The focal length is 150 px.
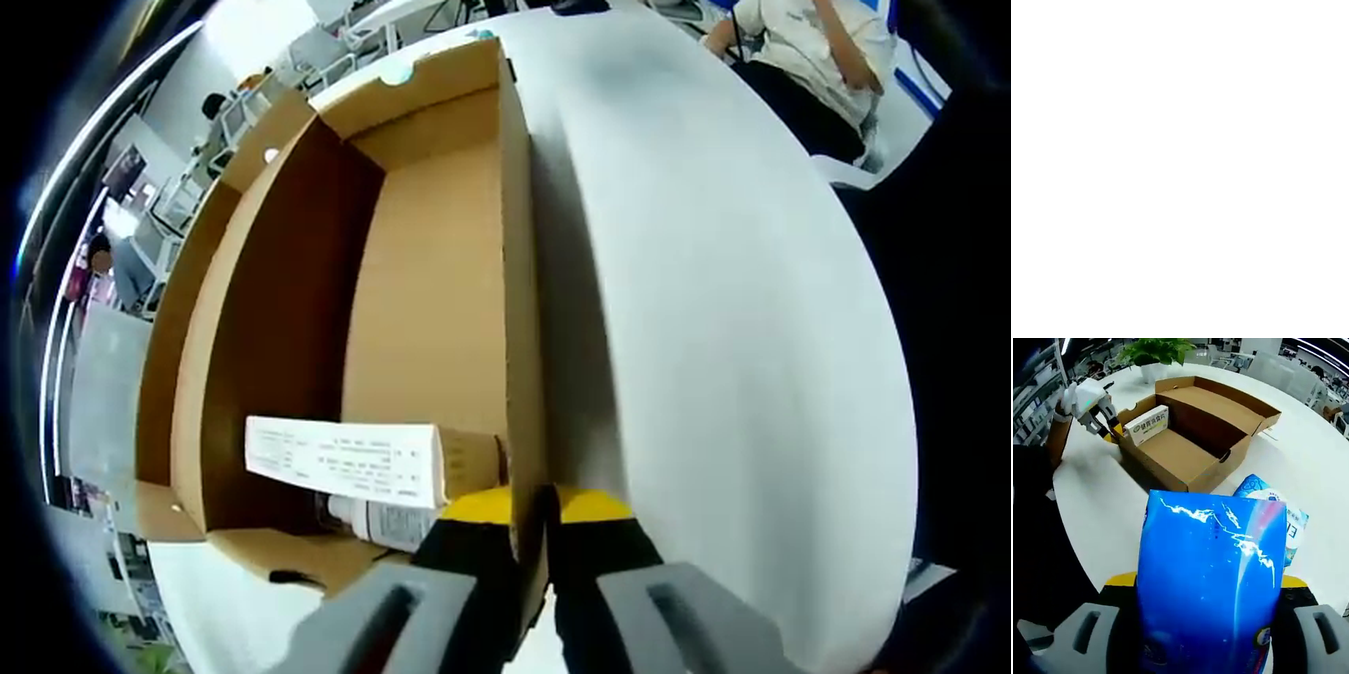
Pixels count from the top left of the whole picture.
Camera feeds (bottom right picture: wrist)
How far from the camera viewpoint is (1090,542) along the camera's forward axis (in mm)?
263

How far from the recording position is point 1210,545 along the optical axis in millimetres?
68

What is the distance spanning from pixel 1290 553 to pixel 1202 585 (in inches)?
7.22

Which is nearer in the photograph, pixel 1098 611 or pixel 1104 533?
pixel 1098 611

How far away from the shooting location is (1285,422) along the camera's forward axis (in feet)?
1.231

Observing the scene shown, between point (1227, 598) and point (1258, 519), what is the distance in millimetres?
43

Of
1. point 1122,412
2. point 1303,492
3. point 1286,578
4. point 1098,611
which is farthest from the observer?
point 1122,412

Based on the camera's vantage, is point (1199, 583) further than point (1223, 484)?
No

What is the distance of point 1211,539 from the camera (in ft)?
0.225

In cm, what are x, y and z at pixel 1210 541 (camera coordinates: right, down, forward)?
(1.4, 1.7, 6.8)

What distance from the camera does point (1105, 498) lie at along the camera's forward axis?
0.302 m

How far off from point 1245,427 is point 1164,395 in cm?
22.7

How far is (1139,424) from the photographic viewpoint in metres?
0.305

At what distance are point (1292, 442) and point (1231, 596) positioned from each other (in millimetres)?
482

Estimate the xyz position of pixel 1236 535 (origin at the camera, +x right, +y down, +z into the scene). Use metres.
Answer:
(0.026, 0.014, 0.067)

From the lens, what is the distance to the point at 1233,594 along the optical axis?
0.194 ft

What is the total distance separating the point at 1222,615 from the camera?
0.056m
